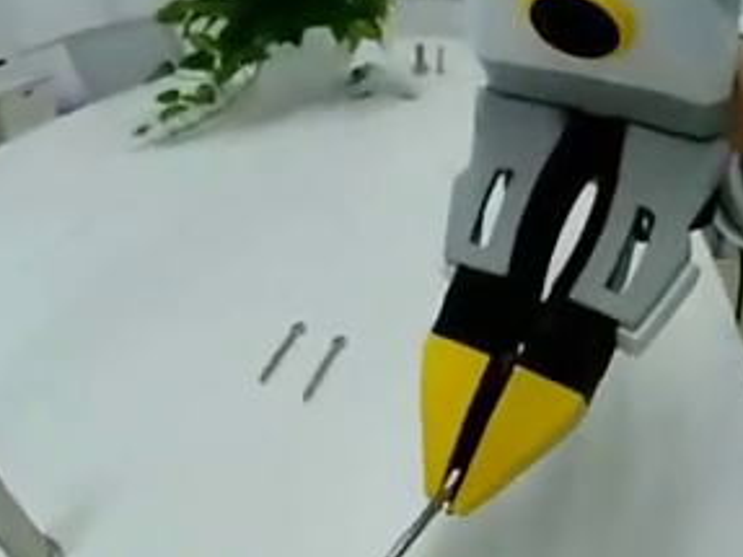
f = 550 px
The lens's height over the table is 0.19 m.
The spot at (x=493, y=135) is 0.14 m above the table.
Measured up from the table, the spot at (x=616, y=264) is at 0.12 m.
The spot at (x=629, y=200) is 0.13 m above the table.
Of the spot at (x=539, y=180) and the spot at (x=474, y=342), the spot at (x=539, y=180) is higher.
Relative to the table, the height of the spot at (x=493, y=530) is 0.00 m.
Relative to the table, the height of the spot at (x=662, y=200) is 0.13 m.
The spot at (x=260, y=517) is 0.00 m above the table.
